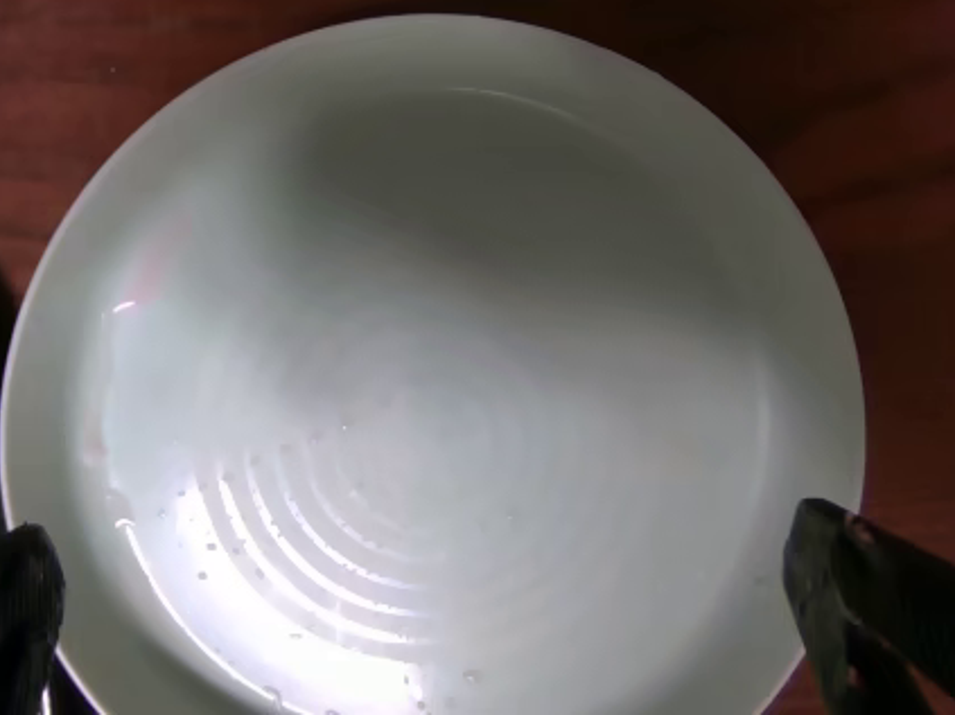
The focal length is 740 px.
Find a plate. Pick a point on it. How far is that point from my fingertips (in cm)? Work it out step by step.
Where the fingertips would meet: pixel (400, 574), depth ≈ 9.5 cm
Plate: pixel (432, 391), depth ≈ 18.4 cm
Forward = object depth - fingertip depth = 18.4 - 9.5 = 8.9 cm
Right of the fingertips ≈ 0.8 cm
Down from the fingertips ≈ -1.3 cm
Distance = sqrt(forward^2 + right^2 + down^2) = sqrt(8.9^2 + 0.8^2 + (-1.3)^2) = 9.0 cm
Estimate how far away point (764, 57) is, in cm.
19.1
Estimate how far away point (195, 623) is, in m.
0.182
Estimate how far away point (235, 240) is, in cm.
17.6
